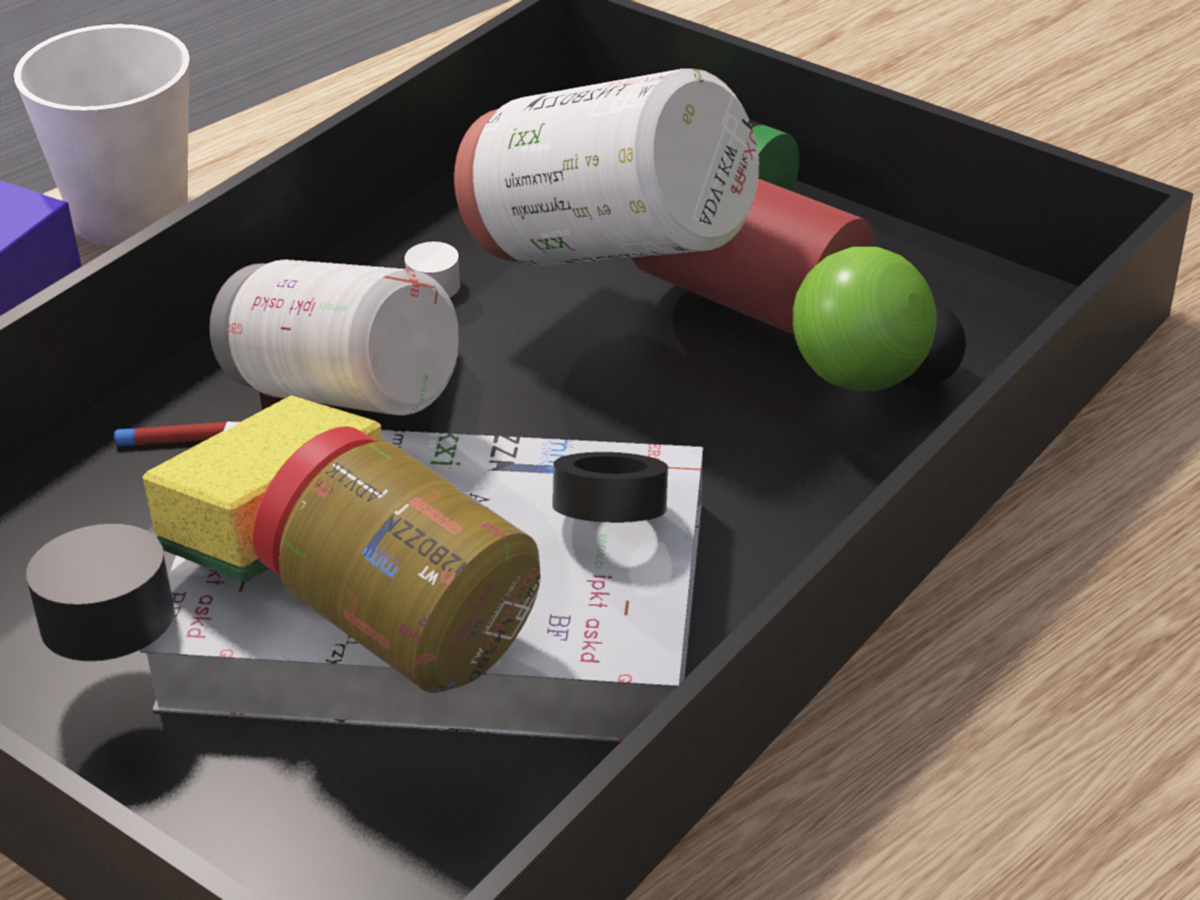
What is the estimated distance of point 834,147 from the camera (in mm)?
1154

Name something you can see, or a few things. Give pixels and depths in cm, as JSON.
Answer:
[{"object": "cap", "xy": [436, 264], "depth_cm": 109.1}]

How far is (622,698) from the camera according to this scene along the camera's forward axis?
0.842 metres

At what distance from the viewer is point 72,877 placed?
2.576 feet

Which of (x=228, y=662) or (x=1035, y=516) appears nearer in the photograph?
(x=228, y=662)

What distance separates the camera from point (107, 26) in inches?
45.15

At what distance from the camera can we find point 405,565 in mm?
788

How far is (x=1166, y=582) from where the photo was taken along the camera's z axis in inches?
36.57

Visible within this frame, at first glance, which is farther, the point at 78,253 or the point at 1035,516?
the point at 78,253

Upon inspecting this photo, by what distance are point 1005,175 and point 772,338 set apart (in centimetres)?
15.3

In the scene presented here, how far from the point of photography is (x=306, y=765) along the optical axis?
849 millimetres

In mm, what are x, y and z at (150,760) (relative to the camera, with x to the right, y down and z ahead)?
(-184, 127, 852)

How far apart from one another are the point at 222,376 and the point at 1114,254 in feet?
1.453

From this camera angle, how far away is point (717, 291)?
1.043 meters

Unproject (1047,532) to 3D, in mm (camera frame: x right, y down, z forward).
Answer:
(205, 38, 956)

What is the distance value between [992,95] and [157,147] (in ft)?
1.636

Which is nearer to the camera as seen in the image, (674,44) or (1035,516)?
(1035,516)

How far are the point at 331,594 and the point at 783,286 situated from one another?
1.029ft
